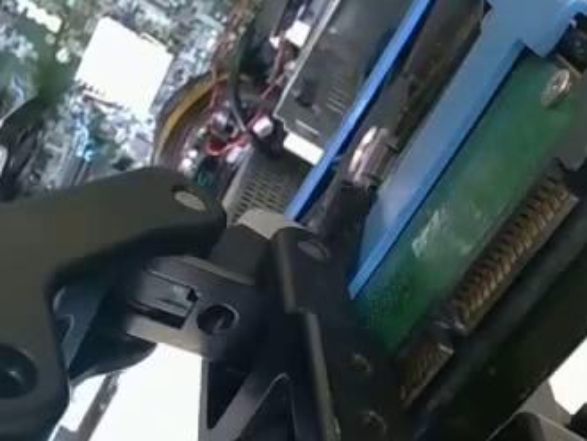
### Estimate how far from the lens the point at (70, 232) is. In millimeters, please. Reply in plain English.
The point at (70, 232) appears at a camera distance of 92 mm.

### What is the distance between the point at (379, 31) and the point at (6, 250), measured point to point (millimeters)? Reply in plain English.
The Euclidean distance from the point at (379, 31) to the point at (6, 250) measures 220 mm.

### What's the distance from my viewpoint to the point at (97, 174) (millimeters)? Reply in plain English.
From the lens, the point at (97, 174) is about 467 mm away.

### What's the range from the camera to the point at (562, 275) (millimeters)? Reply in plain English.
The distance from the camera to the point at (562, 275) is 93 mm.

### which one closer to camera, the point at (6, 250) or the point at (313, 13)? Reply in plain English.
Of the point at (6, 250) and the point at (313, 13), the one in front from the camera's view is the point at (6, 250).

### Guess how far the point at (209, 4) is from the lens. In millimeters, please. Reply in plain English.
The point at (209, 4) appears at a camera distance of 412 mm.

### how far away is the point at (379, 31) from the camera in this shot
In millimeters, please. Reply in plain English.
Looking through the camera, the point at (379, 31) is about 280 mm away.

